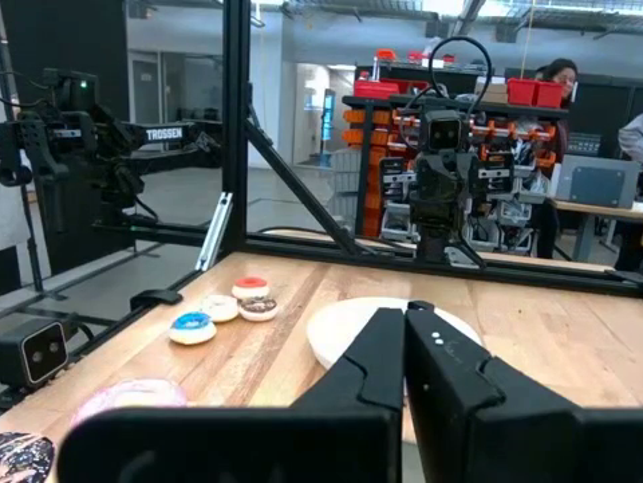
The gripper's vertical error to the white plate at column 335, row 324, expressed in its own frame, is 21.0 cm down.
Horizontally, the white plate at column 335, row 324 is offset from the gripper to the left.
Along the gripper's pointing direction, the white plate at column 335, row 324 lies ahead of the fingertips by 34.6 cm.
